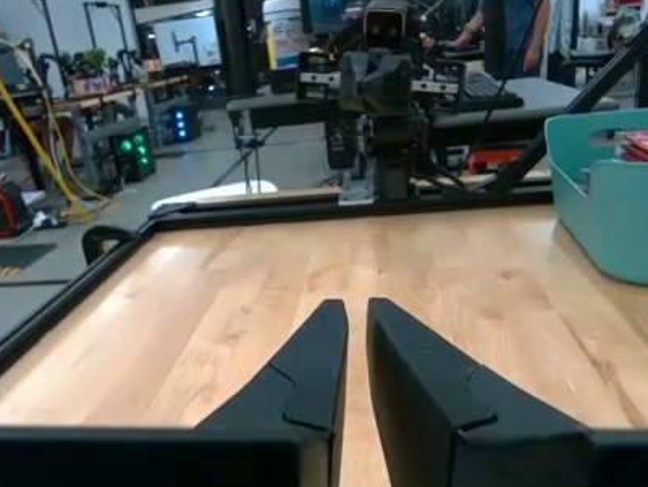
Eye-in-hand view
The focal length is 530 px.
Which object, the point at 178,227 or the point at 419,67, has more distance to the camera?
The point at 178,227.
quick q: the point at 183,42 under 230 cm from the cam?
No.
Please tell me whether the point at 18,262 or the point at 12,233 is farther from the camera.
The point at 12,233.
Identify the one closer to the camera: the point at 498,476 or the point at 433,301.
The point at 498,476.
